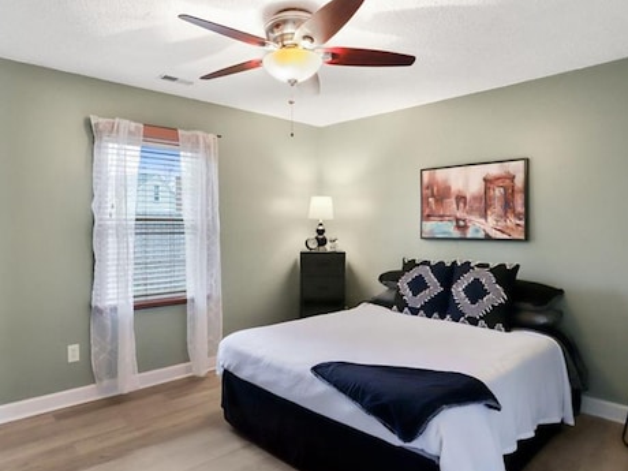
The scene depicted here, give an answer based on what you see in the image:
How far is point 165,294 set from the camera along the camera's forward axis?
3505 mm

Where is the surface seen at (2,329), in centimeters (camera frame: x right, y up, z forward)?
(-213, -64, 264)

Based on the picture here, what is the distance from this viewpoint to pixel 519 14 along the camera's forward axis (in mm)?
2370

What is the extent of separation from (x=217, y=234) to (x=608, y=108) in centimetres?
311

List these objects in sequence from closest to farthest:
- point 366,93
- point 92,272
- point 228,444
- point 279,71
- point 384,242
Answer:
point 279,71, point 228,444, point 92,272, point 366,93, point 384,242

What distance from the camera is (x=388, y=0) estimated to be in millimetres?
2158

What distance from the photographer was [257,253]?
4.24m

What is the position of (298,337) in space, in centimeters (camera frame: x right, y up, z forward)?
(-11, -66, 268)

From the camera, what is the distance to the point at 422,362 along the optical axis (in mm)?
2289

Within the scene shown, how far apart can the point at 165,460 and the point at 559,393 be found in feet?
7.70

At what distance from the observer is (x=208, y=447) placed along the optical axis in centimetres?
246

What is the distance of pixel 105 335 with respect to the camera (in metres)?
3.09

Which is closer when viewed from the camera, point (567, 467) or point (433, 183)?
point (567, 467)

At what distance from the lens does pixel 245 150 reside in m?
4.11

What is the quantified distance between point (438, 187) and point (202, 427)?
2.81m

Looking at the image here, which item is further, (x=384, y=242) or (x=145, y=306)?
(x=384, y=242)

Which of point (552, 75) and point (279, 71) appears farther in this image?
point (552, 75)

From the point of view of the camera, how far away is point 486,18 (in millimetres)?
2399

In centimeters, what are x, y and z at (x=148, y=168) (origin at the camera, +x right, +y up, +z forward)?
(-139, 56, 336)

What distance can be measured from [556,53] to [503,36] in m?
0.55

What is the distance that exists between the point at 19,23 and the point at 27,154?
901 mm

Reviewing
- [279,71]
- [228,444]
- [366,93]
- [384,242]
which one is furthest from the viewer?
[384,242]

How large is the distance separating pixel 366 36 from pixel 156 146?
1.90m
